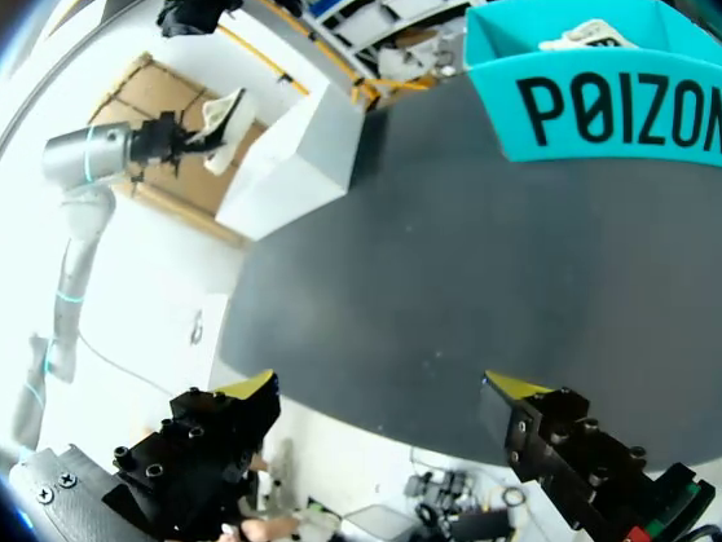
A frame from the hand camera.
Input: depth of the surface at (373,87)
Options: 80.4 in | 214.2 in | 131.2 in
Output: 80.4 in
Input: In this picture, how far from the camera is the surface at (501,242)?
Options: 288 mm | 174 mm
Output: 288 mm
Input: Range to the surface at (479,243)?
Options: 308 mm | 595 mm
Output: 308 mm
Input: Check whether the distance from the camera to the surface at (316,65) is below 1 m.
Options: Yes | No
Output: No
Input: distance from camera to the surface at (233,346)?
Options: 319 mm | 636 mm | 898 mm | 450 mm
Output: 636 mm
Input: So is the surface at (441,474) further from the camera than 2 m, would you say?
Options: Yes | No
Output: No
